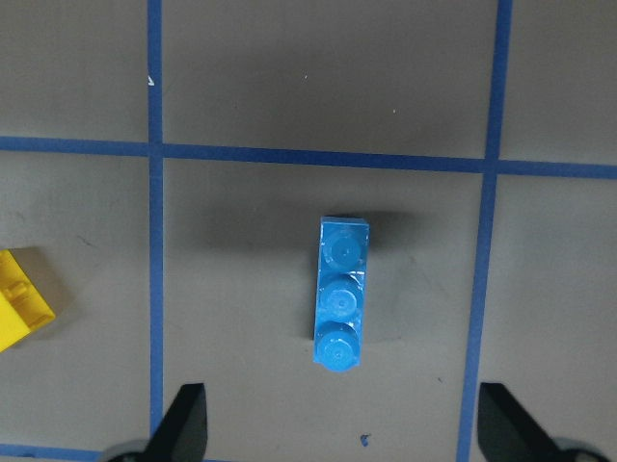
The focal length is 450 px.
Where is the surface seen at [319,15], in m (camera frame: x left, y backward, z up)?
(-0.004, -0.280, 0.135)

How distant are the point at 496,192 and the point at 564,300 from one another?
8.8cm

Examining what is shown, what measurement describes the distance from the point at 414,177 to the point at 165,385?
22.6 centimetres

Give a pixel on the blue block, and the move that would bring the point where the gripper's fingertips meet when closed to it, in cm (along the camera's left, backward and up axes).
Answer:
[339,294], offset (-0.4, -10.6, 2.0)

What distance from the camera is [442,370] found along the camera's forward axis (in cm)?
30.9

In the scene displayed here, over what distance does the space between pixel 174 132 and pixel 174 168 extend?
0.078ft

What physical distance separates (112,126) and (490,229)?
0.846 ft

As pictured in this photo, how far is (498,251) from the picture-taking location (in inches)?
11.68

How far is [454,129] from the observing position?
28.6 centimetres

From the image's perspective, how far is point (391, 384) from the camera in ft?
1.023

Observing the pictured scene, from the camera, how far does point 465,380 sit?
1.017 ft

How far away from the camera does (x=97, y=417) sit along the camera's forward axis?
32.1cm

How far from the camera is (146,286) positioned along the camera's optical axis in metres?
0.307

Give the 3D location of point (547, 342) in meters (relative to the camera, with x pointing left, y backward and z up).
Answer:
(-0.160, -0.304, -0.077)

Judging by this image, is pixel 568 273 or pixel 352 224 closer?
pixel 352 224

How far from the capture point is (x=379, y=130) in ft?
0.944

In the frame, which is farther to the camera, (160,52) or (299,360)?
(299,360)
